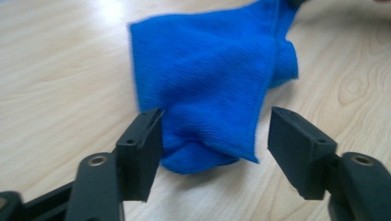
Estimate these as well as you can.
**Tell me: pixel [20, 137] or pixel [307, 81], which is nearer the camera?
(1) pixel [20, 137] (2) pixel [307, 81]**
1

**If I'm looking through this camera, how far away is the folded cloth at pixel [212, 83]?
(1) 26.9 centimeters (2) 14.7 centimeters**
2

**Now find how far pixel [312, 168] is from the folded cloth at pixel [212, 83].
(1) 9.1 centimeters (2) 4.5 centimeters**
1

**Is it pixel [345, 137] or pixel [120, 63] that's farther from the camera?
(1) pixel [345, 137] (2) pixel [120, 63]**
2

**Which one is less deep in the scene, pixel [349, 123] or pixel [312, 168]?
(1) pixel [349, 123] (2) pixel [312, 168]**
2

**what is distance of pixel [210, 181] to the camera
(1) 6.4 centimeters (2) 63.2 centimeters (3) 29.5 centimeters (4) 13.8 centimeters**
4

